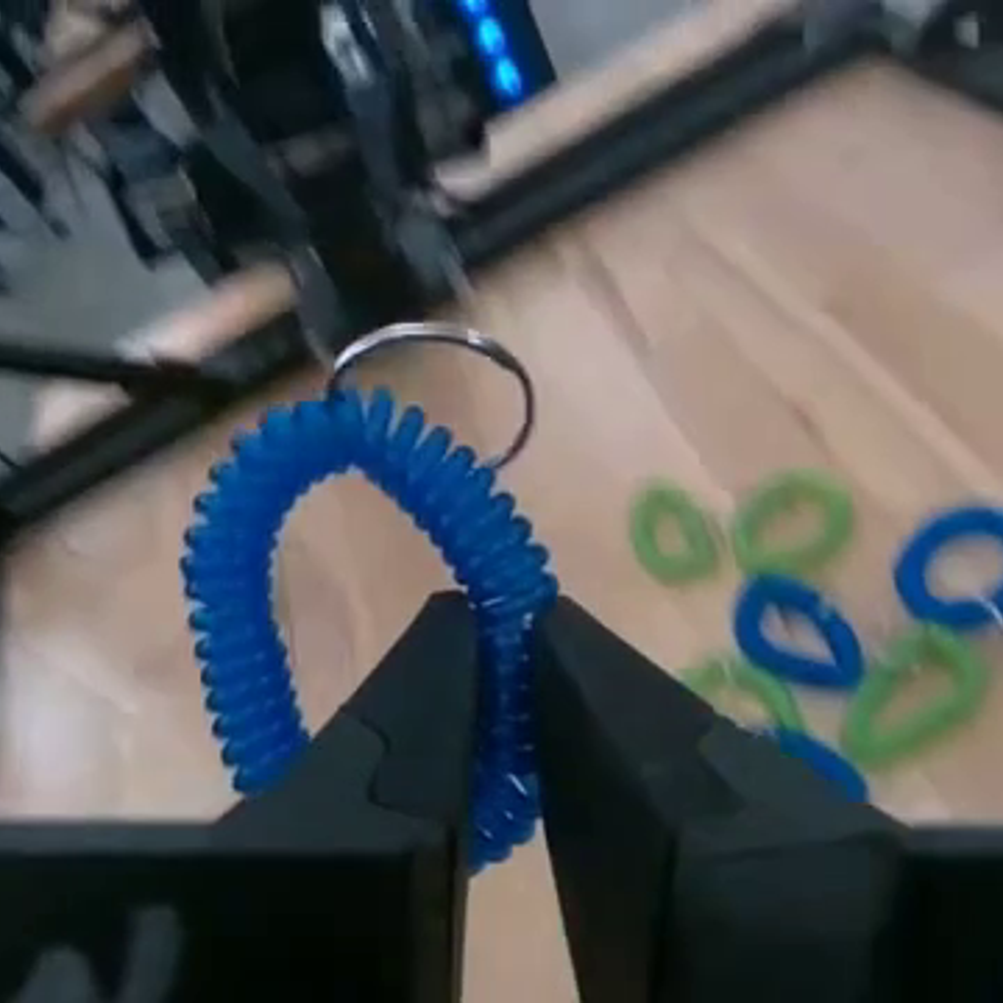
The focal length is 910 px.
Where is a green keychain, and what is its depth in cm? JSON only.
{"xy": [879, 742], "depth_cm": 32.4}
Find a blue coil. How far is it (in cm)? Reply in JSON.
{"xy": [321, 436], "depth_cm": 10.5}
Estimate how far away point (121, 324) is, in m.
2.71
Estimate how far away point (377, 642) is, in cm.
47.1
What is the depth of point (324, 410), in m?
0.11
